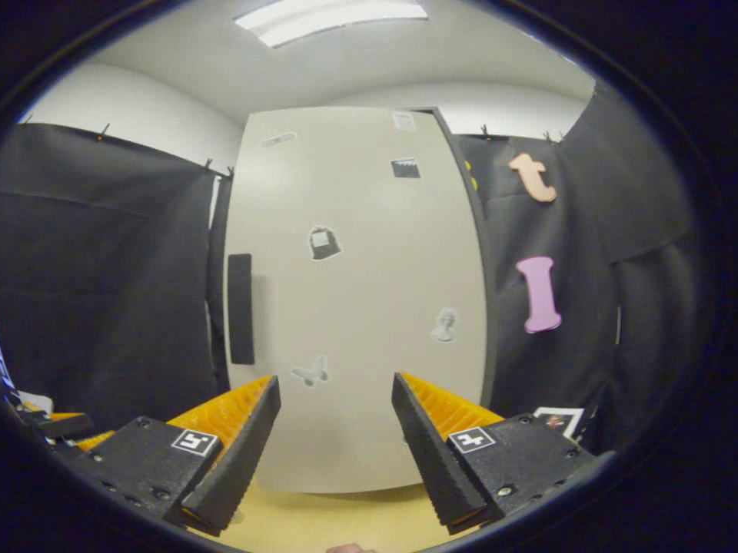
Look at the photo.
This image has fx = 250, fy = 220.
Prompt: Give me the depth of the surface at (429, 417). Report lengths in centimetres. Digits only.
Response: 10

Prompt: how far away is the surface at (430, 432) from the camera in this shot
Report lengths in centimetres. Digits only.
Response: 8

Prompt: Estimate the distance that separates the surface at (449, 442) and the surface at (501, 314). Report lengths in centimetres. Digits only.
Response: 77

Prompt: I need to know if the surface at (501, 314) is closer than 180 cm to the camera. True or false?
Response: true

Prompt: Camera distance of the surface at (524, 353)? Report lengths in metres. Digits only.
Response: 0.66

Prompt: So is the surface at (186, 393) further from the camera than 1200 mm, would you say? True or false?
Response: false

